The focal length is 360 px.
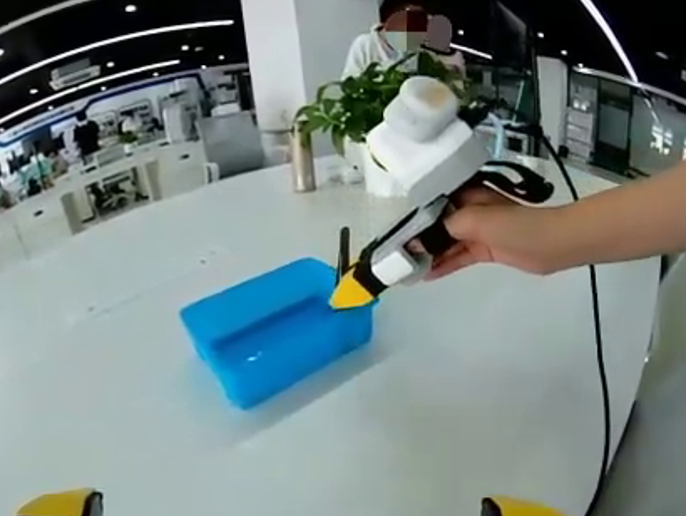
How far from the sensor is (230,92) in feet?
16.074

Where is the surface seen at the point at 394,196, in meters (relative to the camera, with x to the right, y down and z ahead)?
(0.119, -0.142, 0.806)

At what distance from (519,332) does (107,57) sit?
5527 mm

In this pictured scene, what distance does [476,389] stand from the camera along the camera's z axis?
294 mm

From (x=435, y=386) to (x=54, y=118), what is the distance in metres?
5.654

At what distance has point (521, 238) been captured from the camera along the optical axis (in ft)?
0.761

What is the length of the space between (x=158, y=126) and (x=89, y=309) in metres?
5.013

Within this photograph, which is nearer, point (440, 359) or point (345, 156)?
point (440, 359)

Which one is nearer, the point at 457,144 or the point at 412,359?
the point at 457,144

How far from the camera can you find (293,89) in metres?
2.816

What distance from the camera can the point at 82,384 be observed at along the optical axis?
302 millimetres

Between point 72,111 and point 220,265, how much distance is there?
17.106ft

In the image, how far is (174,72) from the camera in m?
4.368

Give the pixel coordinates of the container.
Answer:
(278,332)

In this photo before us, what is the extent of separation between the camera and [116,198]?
3.741 meters

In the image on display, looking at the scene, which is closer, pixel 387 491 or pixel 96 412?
pixel 387 491

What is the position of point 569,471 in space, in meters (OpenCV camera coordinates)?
(0.192, 0.156, 0.204)

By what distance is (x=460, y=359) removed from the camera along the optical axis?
1.085 ft
